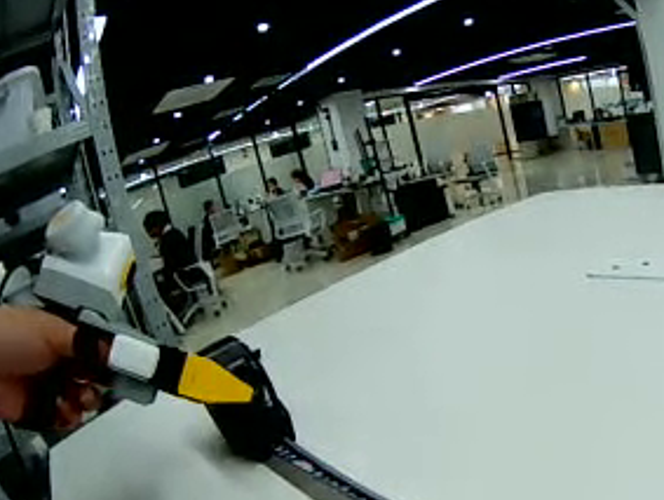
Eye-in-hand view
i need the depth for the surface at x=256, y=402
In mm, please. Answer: Depth: 345 mm.
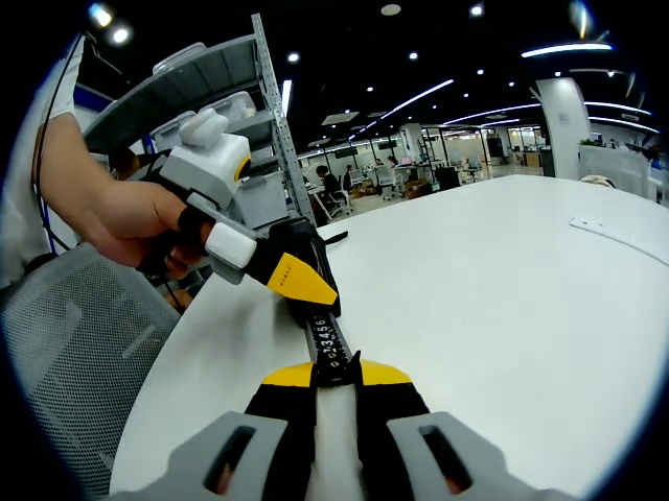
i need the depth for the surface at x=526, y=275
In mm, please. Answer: Depth: 146 mm.
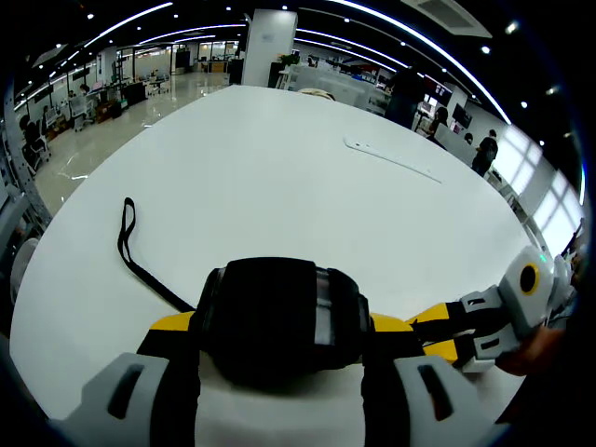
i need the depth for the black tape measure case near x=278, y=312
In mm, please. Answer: Depth: 66 mm.
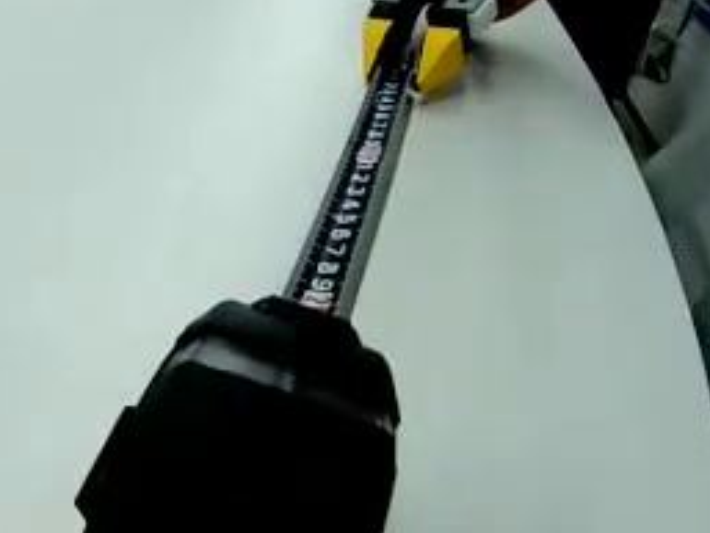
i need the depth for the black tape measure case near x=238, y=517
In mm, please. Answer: Depth: 71 mm.
